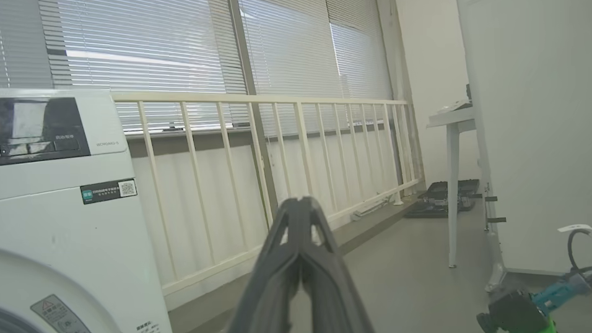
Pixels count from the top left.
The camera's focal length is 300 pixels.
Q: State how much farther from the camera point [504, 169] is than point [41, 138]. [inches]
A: 26.1
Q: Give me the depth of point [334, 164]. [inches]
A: 71.2
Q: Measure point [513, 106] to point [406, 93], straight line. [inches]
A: 59.2
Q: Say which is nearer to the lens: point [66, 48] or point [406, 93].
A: point [66, 48]
